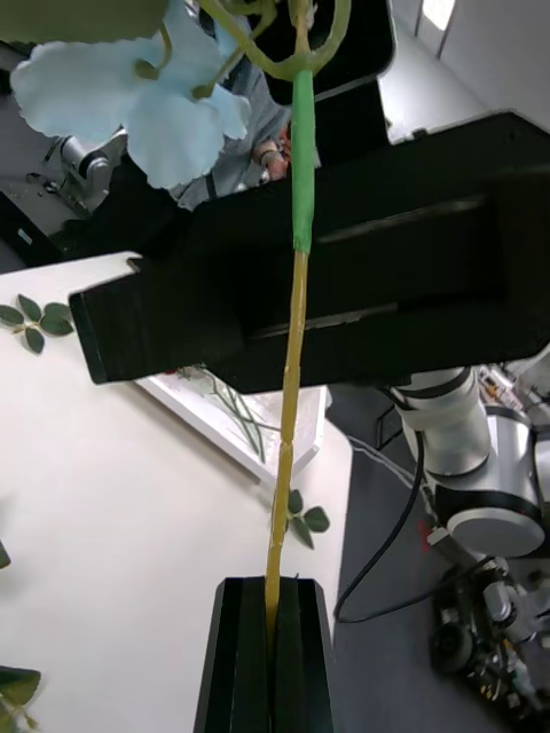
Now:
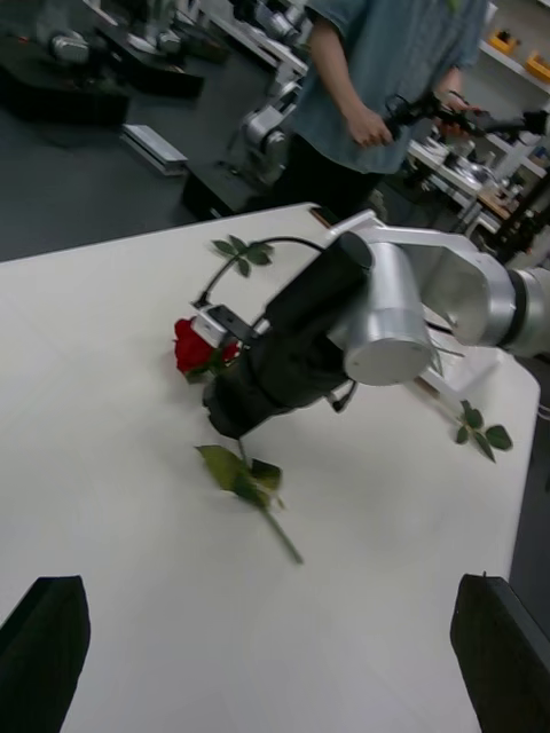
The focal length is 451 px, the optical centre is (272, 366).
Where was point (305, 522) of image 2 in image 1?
[93, 711]
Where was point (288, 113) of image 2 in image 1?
[113, 137]
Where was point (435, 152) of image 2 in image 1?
hidden
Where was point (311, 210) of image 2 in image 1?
[128, 260]
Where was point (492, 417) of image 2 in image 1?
[311, 497]
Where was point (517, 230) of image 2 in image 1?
hidden
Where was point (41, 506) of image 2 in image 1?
out of view
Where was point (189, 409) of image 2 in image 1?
out of view
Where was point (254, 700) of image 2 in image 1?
out of view
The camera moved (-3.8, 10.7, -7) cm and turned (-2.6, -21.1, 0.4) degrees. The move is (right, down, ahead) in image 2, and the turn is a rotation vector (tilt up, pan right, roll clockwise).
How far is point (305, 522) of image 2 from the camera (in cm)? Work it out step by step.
In image 1: (93, 711)
Lens distortion: too large to triangulate
Estimated depth ≈ 49.3 cm
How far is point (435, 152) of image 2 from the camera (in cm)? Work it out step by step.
In image 1: hidden, so can't triangulate
Estimated depth ≈ 274.5 cm
